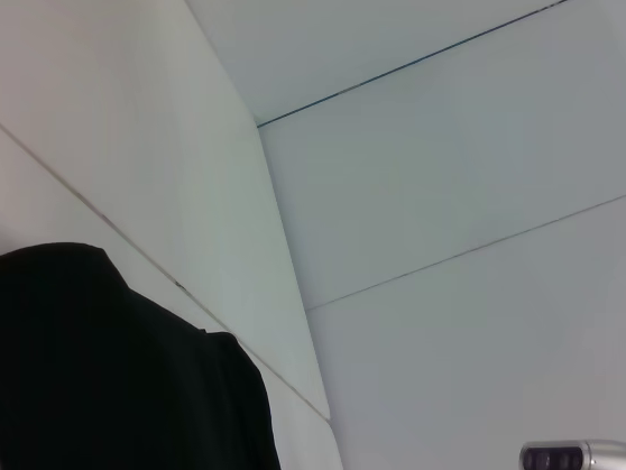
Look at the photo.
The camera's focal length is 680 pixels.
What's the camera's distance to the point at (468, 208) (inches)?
41.1 inches
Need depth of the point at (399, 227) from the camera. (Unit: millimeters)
1066 millimeters
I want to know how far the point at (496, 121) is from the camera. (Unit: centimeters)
109.8 centimeters
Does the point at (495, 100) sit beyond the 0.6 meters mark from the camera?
yes
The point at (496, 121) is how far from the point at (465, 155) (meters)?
0.075 meters
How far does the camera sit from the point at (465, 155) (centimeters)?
108.8 centimeters
